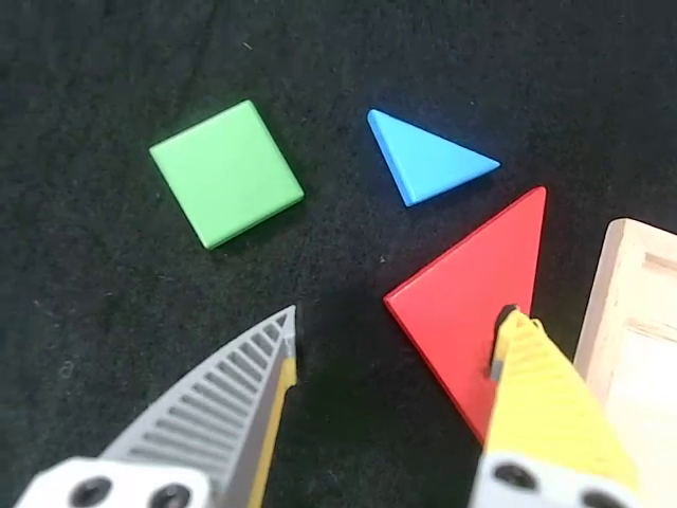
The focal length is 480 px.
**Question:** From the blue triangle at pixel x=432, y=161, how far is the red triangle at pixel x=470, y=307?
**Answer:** I get 49 mm.

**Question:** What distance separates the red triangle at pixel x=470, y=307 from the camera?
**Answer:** Depth: 155 mm.

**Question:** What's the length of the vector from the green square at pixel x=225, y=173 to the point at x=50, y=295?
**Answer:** Close to 65 mm.

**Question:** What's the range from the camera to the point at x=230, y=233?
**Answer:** 147 mm, roughly.

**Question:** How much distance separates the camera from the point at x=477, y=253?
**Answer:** Somewhere near 157 mm.

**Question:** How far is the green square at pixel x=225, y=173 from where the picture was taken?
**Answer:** Its depth is about 148 mm.

